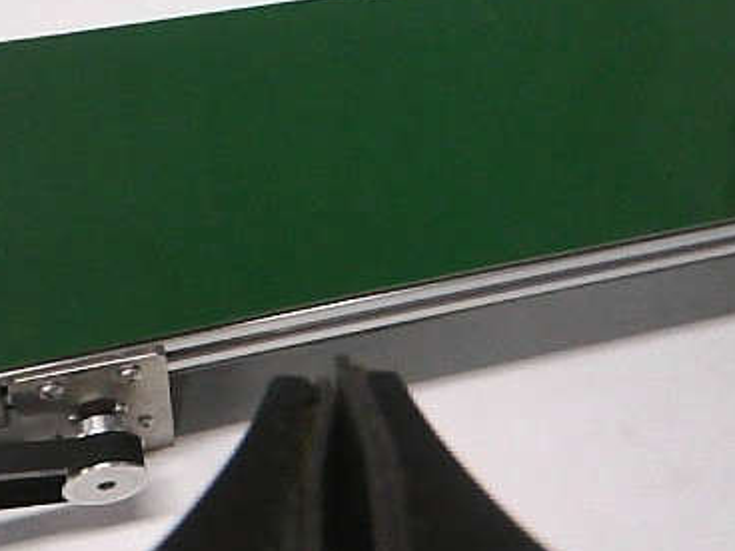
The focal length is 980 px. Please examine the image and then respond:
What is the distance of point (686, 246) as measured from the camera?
366 millimetres

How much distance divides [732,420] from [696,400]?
0.015 m

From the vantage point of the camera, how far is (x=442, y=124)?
0.381m

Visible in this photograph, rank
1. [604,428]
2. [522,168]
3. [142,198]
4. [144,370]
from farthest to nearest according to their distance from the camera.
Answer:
[604,428], [522,168], [142,198], [144,370]

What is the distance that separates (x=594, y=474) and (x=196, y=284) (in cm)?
17.2

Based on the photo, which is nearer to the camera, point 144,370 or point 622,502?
point 144,370

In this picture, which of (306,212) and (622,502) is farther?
(622,502)

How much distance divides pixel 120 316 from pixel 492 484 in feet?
0.516

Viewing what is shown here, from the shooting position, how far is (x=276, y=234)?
1.133 feet

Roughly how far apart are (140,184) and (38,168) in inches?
1.48

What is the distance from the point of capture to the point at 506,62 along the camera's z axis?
0.404m

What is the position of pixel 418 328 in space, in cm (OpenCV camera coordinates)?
(2.0, 2.1, 39.2)

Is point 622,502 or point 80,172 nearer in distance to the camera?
point 80,172

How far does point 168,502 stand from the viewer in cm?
36.2

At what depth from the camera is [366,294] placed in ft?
1.100

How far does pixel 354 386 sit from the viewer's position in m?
0.112

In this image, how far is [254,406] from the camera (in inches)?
14.98

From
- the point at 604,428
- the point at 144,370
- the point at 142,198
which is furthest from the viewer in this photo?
the point at 604,428

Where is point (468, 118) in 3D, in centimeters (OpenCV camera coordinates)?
(3.9, -6.1, 38.4)

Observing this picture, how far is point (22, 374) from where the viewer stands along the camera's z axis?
30.6 cm

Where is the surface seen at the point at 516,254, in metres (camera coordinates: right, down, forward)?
(0.052, -0.008, 0.349)

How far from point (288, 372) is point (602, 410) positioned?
128 millimetres

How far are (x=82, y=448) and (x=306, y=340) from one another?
8.1 cm
